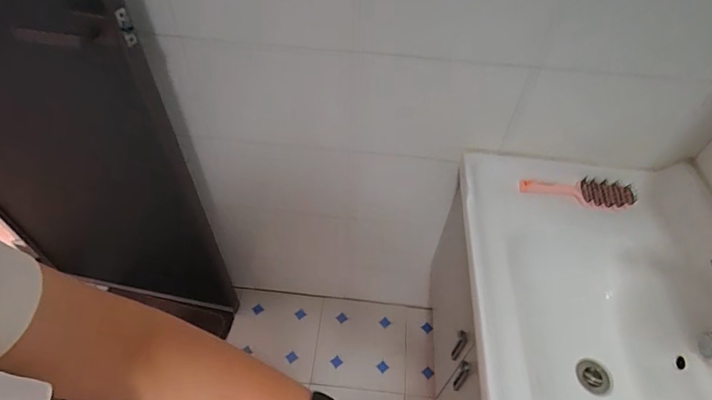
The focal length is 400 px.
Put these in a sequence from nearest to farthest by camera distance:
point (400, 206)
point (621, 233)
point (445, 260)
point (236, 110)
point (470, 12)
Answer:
point (470, 12) → point (621, 233) → point (236, 110) → point (400, 206) → point (445, 260)

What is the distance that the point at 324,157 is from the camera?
103.4 cm

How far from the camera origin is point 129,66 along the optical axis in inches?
27.11

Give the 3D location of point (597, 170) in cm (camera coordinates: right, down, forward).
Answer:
(52.2, -6.5, 87.5)

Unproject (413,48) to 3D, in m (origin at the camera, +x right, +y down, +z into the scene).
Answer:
(0.104, -0.275, 0.733)

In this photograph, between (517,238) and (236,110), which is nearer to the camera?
(517,238)

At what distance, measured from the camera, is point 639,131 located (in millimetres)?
818

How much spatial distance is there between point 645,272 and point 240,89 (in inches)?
36.13

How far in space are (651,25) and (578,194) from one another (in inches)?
12.98

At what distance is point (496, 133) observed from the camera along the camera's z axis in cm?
87.7

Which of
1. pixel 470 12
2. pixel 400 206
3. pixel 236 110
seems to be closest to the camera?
pixel 470 12

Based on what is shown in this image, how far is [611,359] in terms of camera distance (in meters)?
0.75

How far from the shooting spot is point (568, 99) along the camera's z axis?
0.81 m

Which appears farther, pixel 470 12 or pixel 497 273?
pixel 497 273

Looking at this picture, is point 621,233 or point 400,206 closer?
point 621,233

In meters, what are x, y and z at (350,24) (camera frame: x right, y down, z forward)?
(-0.010, -0.307, 0.709)

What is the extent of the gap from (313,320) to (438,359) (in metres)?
0.45

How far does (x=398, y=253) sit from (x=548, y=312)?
51.0cm

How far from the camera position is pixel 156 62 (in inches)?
33.45

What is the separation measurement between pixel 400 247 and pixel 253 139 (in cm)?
53.5

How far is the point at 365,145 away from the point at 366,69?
0.20 meters

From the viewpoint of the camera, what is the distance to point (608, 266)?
79.5 centimetres

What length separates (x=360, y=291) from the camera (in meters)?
1.46
